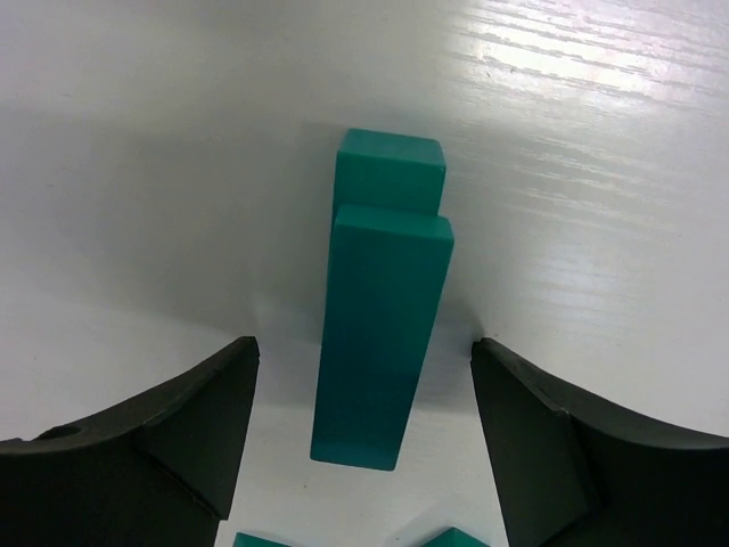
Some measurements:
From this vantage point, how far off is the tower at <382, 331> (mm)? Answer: It's roughly 108 millimetres from the lens.
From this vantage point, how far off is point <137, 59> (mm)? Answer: It's roughly 113 millimetres from the lens.
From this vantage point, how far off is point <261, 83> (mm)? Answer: It's roughly 114 millimetres from the lens.
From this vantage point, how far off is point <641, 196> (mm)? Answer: It's roughly 124 millimetres from the lens.
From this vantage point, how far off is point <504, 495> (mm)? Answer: It's roughly 116 millimetres from the lens.
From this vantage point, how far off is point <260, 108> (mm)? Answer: It's roughly 117 millimetres from the lens.
